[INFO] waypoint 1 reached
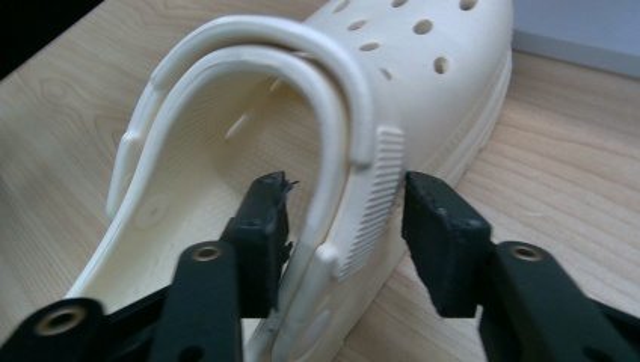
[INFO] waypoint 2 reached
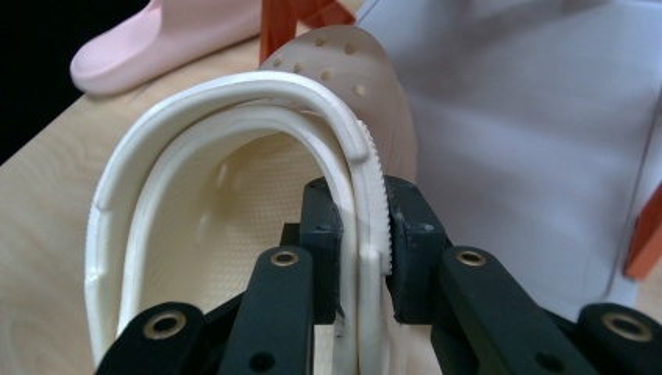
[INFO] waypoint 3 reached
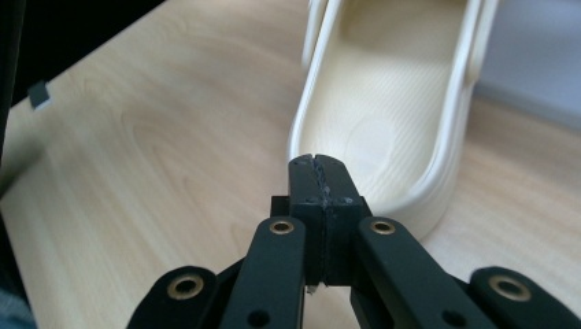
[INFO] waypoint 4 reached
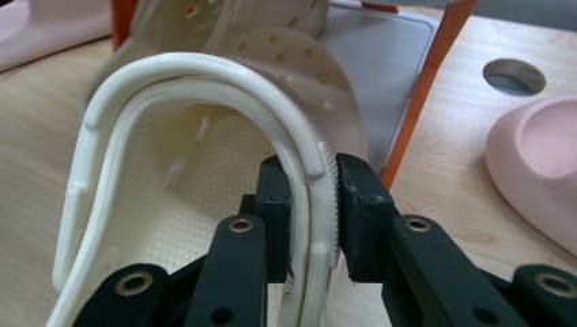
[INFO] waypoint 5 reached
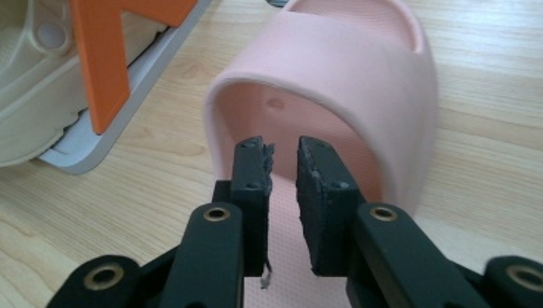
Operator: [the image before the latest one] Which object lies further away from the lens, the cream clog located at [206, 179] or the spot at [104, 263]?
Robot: The cream clog located at [206, 179]
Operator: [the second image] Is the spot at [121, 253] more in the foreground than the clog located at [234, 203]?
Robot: Yep
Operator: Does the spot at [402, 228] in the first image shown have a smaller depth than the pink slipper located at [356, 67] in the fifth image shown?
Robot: Yep
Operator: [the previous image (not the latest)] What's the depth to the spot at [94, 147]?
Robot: 4 inches
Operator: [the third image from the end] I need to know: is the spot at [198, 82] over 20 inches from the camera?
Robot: Nope
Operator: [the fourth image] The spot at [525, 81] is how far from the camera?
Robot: 11 inches
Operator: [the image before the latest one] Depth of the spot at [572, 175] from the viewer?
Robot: 6 inches
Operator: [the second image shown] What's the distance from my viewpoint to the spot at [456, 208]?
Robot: 8 inches
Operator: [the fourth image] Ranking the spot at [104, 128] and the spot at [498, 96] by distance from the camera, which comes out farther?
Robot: The spot at [498, 96]
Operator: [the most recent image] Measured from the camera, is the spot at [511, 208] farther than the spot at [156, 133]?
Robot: Nope
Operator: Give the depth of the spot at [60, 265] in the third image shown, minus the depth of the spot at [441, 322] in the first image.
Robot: 3 inches
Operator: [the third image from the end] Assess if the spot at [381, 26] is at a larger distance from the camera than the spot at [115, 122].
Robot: Nope
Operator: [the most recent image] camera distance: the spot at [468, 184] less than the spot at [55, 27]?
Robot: Yep
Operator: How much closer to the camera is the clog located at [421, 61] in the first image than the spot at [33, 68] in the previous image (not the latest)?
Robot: 9 inches
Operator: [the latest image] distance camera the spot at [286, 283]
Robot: 6 inches
